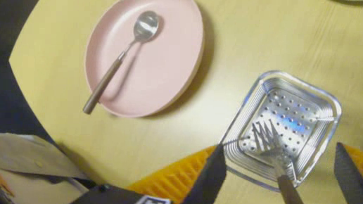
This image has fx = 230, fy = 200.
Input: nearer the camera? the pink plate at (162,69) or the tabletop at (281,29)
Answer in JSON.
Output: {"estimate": "tabletop"}
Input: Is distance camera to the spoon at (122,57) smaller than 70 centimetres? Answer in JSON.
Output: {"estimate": true}
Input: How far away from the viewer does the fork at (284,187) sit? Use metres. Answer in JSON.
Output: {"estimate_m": 0.149}
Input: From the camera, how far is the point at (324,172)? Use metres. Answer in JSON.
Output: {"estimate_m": 0.236}
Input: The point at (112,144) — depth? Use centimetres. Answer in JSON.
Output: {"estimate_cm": 37.2}
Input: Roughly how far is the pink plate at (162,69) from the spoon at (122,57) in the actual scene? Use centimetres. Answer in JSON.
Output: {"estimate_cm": 6.9}
